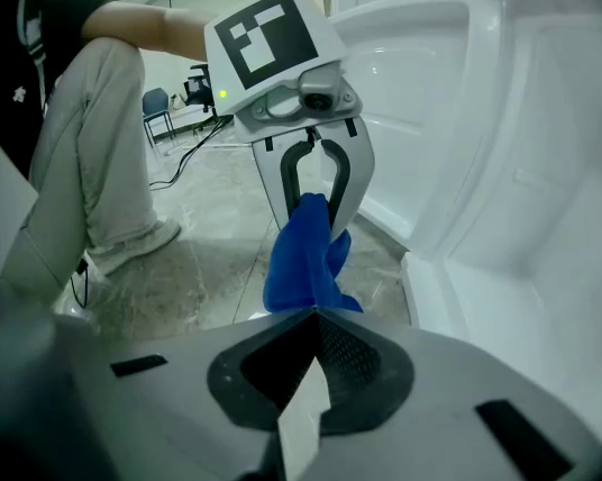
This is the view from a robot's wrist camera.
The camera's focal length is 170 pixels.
Point (322, 159) has a depth from the camera of 0.354 metres.
Point (338, 205) lies at roughly 0.138 metres from the camera.
From the lens, point (400, 254) is about 0.303 metres away.
Measured from the camera, the closer of point (407, 129) and point (208, 248) is point (407, 129).
